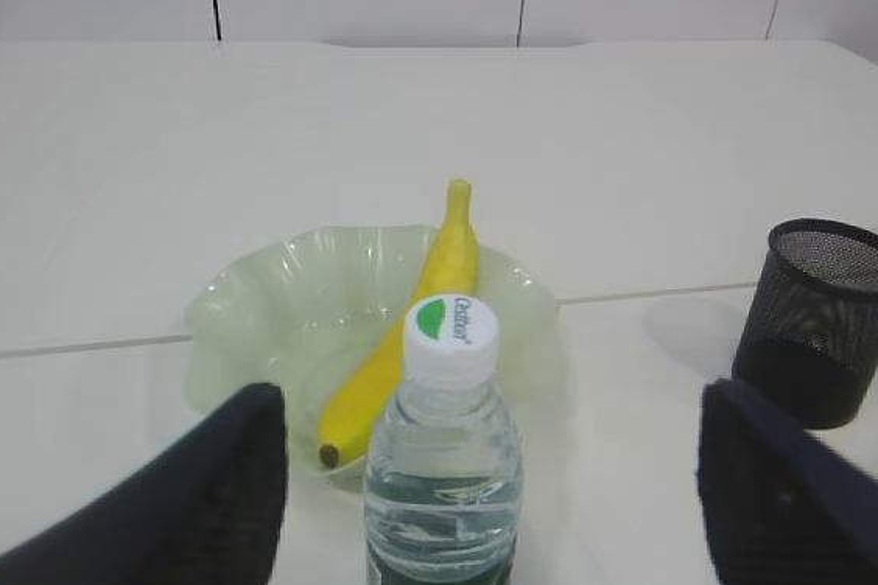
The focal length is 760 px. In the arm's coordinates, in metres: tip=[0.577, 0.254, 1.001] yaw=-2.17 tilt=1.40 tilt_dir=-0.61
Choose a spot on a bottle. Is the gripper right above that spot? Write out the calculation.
Bottle: pixel (442, 506)
Going straight down, the gripper lands: below the image
Offset right in the image ≈ -0.002 m
Offset up in the image ≈ 0.092 m
Image right, in the arm's axes = (cos(yaw), sin(yaw)) = (cos(-2.17), sin(-2.17)) = (-0.564, -0.826)
Image up, in the arm's axes = (-sin(yaw), cos(yaw)) = (0.826, -0.564)
Move = offset right · image right + offset up · image up = -0.002 · (-0.564, -0.826) + 0.092 · (0.826, -0.564) = (0.077, -0.050) m
Target = tip + move = (0.577, 0.254) + (0.077, -0.050) = (0.654, 0.204) m
Distance to move = √(0.077² + (-0.050)²) = 0.092 m
Lined up (within 0.02 m)? 0.092 ≥ 0.02, so no
